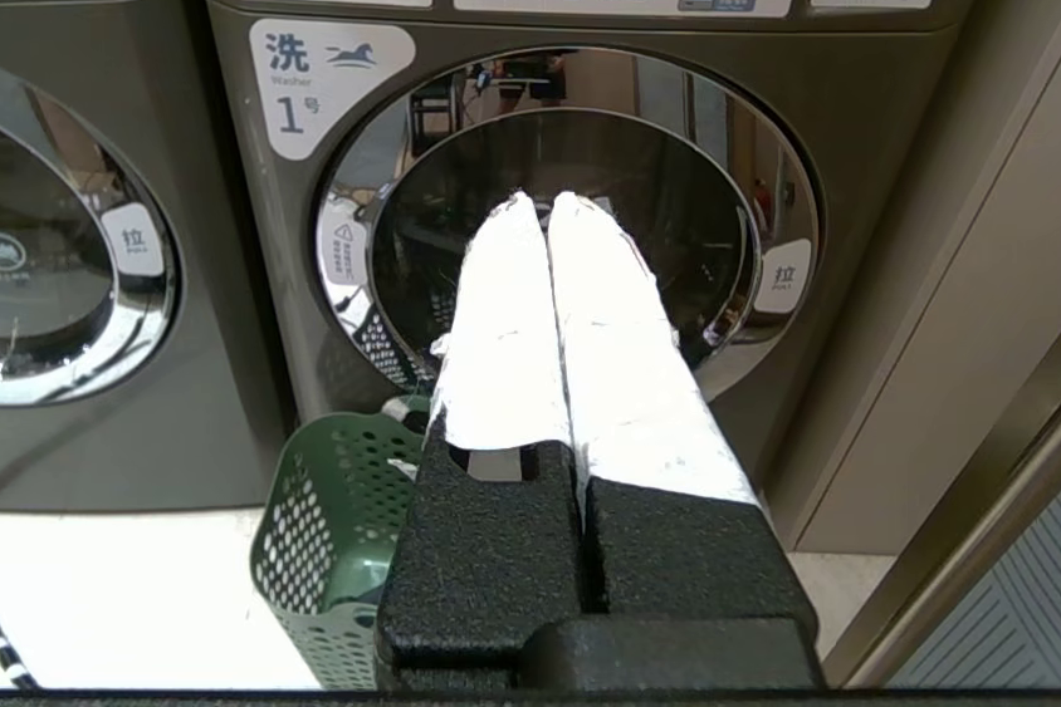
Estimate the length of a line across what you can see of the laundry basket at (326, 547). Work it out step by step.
Real span: about 29.2 cm
Endpoints: (304, 659), (353, 414)
Span in pixels = sqrt((353 - 304)^2 + (659 - 414)^2) = 250 px
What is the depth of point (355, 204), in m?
0.834
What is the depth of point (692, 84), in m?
0.723
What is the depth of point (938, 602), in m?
0.625
